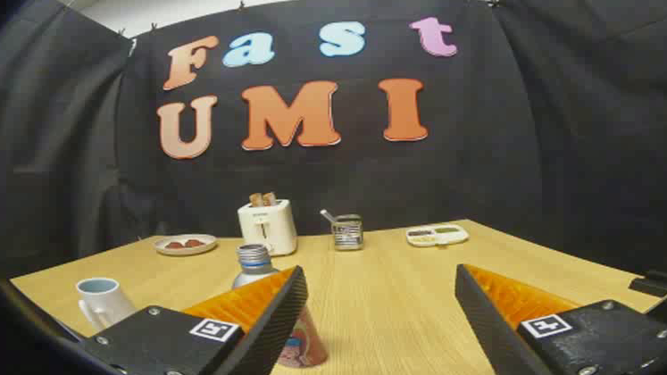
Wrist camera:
> Is the wooden table at [381, 337] located more distant from the camera compared to the white toaster at [267, 226]? Yes or no?
No.
> Depth estimate for the bottle at [256, 266], please. No need to be exact. Reply in plain English.
The range from the camera to the bottle at [256, 266] is 26 cm.
> Roughly how far is the point at [460, 19] from the wooden table at [381, 337] in the actual scene? No need to be exact. Reply in plain English.
In the real scene, the point at [460, 19] and the wooden table at [381, 337] are separated by 129 cm, point to point.
> As seen in the photo, which lies farther from the camera: the point at [419, 163] or the small metal holder at [346, 231]? Reply in plain English.
Of the point at [419, 163] and the small metal holder at [346, 231], the one farther from the camera is the point at [419, 163].
> How far is the small metal holder at [346, 231] to the white toaster at [267, 226]? No need to be exact. Reply in plain English.
The Euclidean distance from the small metal holder at [346, 231] to the white toaster at [267, 226] measures 22 cm.
> Tell me the distance from the viewpoint to the point at [462, 76]. No need to be exact. Reply in plain English.
The camera sees the point at [462, 76] at a depth of 94 cm.
> The point at [501, 345] is how far from the camera? No need to be exact. Reply in plain English.
From where the picture was taken, the point at [501, 345] is about 7 cm away.
